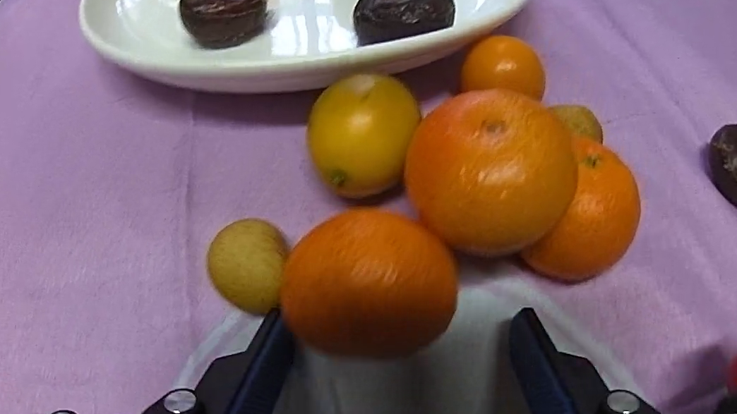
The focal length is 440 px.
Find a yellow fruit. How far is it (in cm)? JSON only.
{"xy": [363, 134], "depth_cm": 12.6}
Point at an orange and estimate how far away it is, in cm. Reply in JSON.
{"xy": [368, 282], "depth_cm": 9.3}
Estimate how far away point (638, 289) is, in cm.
13.7
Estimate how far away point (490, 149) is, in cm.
9.5
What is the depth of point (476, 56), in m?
0.16
